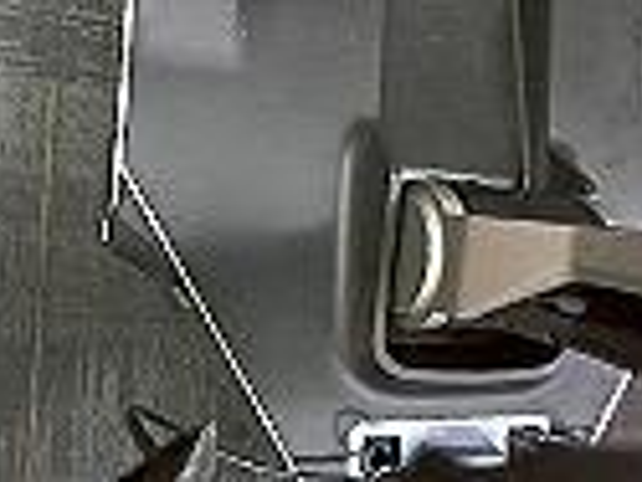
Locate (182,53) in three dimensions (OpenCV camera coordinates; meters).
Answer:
(-0.114, -0.153, 0.370)

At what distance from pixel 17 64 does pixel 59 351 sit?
59.6 cm

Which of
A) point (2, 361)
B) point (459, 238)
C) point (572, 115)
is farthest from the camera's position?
point (2, 361)

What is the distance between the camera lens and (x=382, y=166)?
0.42m

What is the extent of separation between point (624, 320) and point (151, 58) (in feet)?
1.25

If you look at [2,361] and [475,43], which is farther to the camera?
[2,361]

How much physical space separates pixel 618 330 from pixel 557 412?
0.25 meters

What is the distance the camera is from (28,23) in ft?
3.01

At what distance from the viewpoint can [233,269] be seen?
38.2cm

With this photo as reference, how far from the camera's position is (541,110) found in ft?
1.67

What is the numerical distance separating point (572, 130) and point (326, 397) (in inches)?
14.71

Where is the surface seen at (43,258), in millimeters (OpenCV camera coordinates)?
(-559, 36, 872)

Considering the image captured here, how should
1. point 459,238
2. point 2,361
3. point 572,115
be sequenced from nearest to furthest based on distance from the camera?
point 459,238 → point 572,115 → point 2,361

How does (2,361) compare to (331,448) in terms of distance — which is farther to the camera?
(2,361)

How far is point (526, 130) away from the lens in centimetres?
51.7

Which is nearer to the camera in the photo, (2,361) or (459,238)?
(459,238)

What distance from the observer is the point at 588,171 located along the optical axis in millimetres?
516

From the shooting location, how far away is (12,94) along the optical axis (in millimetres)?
880

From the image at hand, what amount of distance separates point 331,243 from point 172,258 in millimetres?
138

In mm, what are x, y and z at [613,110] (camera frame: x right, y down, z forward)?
(310, -140, 530)

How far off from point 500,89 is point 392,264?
0.24 m

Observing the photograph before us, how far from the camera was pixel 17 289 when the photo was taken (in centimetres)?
87.1

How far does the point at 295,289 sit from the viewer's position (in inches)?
15.73
